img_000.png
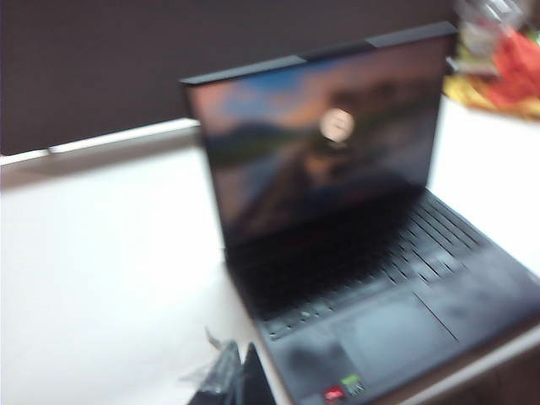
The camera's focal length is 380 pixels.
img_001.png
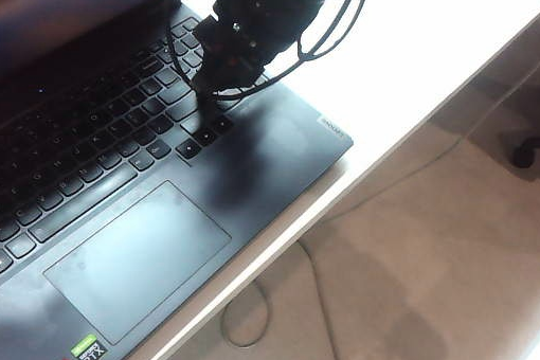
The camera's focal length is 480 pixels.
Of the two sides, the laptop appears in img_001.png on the left.
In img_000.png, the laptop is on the right.
